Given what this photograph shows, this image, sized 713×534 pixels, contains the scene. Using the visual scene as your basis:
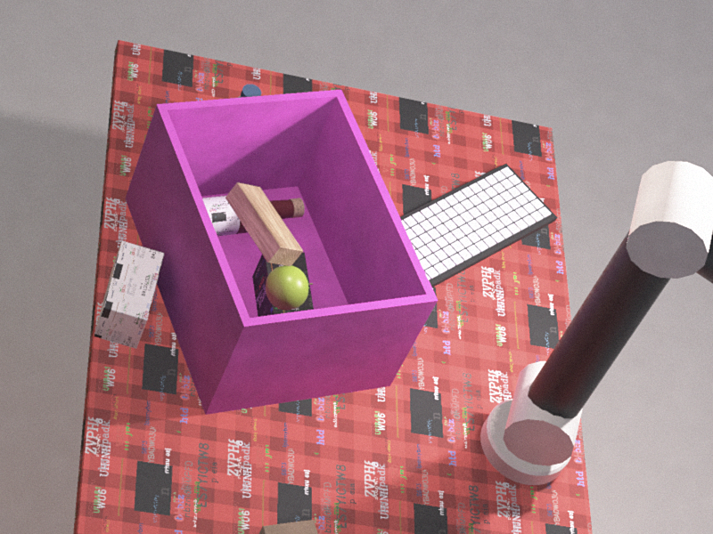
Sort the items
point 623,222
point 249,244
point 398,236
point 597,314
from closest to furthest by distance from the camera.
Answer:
point 597,314 < point 398,236 < point 249,244 < point 623,222

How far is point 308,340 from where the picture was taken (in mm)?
2831

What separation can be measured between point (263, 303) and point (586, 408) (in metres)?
1.379

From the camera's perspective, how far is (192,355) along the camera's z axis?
291.9 cm

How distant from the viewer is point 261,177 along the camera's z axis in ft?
10.378

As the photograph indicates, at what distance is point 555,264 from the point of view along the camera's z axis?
10.788 ft

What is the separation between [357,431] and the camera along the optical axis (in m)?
2.964

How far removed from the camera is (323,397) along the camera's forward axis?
117.46 inches

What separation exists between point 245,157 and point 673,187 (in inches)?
30.42

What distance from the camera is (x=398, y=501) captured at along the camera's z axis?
2.910 meters

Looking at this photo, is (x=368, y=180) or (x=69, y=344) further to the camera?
(x=69, y=344)

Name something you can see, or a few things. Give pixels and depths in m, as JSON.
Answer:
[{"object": "box", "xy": [129, 295], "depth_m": 2.899}, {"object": "keyboard", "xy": [474, 222], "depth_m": 3.267}]

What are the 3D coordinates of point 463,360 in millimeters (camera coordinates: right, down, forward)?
(164, 143, 3107)

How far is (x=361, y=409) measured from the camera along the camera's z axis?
2990 mm

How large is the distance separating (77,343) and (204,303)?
1127mm

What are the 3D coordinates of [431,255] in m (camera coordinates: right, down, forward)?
(0.119, -0.018, 3.196)

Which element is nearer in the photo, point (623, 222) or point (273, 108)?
point (273, 108)

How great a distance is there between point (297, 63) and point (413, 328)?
1774mm
